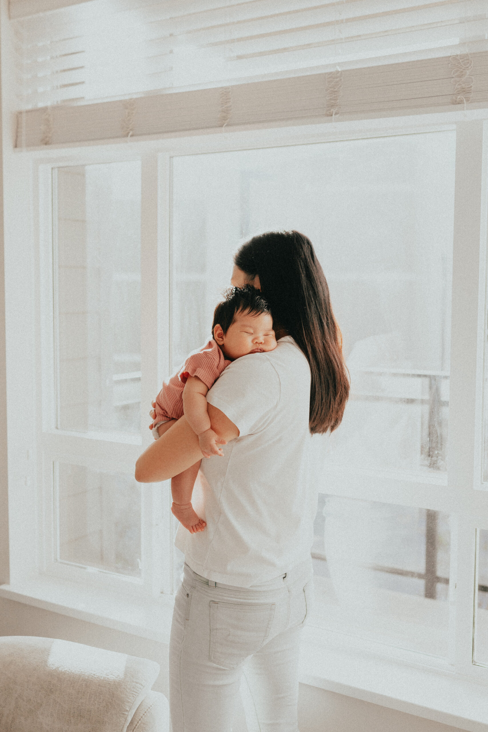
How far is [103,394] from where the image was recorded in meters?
2.14

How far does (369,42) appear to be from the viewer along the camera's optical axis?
1.50 meters

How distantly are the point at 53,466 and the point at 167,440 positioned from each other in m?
1.24

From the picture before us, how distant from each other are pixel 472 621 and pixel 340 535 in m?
0.40

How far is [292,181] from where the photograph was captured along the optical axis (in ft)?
5.73

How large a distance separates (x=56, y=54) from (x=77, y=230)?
56 cm

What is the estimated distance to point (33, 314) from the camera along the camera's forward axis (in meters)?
2.21

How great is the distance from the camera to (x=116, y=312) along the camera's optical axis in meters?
2.09

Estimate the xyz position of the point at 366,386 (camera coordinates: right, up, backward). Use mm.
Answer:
(339, -57, -1679)

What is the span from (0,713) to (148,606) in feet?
2.13

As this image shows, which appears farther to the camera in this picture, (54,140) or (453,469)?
(54,140)

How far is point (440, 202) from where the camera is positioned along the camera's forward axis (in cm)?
157

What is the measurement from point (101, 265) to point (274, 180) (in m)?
0.70

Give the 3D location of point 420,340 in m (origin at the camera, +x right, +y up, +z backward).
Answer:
(0.47, 0.07, -1.61)

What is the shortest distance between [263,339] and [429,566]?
88 cm

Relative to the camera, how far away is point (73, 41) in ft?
6.37

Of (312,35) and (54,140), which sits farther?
(54,140)

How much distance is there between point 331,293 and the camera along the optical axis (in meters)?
1.72

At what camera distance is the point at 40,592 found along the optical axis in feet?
7.06

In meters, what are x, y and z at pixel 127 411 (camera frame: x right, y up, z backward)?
(-0.40, -0.16, -2.09)

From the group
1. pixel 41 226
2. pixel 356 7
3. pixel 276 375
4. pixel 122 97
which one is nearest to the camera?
pixel 276 375

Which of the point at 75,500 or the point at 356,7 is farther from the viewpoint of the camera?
the point at 75,500

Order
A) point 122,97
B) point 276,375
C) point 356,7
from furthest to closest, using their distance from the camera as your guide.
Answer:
1. point 122,97
2. point 356,7
3. point 276,375
